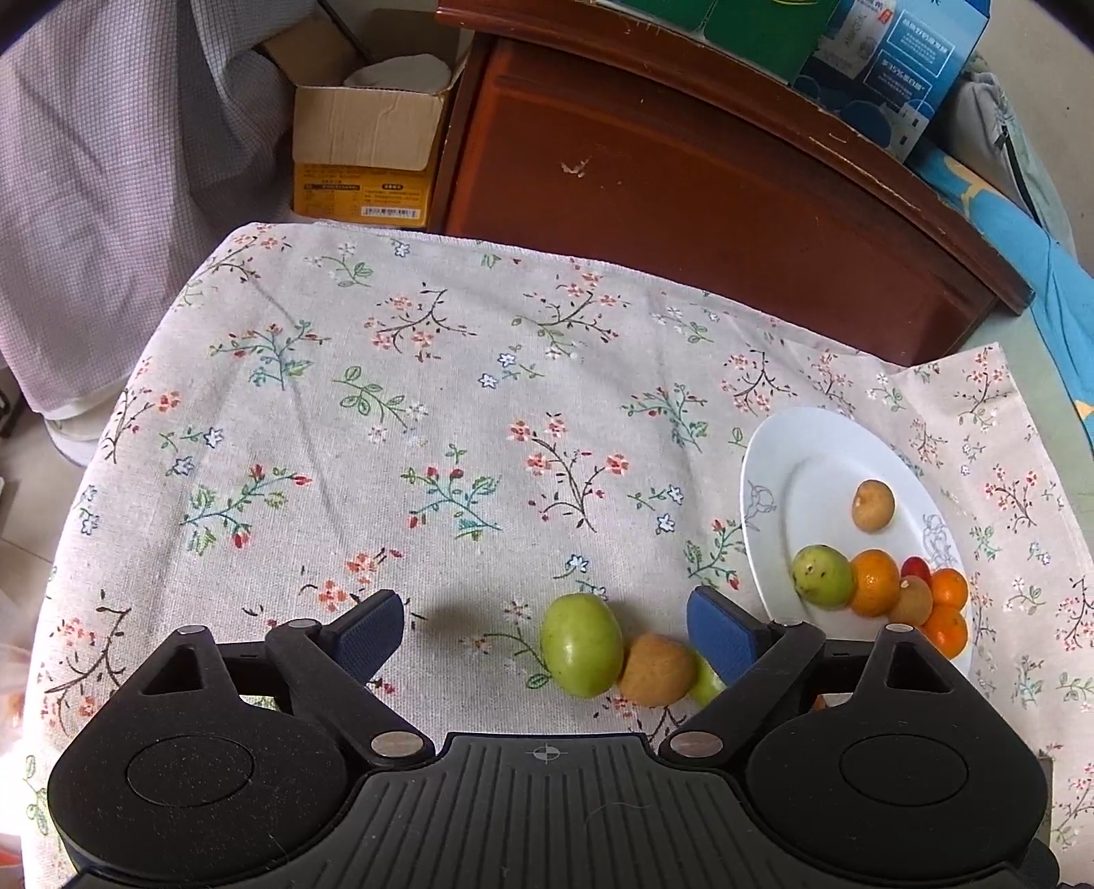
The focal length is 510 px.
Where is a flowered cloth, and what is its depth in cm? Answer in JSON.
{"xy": [480, 430], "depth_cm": 22.3}
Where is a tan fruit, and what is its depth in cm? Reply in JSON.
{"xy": [658, 671], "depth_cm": 16.1}
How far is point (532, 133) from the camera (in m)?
0.237
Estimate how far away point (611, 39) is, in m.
0.179
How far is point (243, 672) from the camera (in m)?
0.080
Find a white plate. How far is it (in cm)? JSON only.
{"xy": [807, 458], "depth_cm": 27.0}
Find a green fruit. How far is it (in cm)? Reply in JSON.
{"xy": [579, 631], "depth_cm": 16.1}
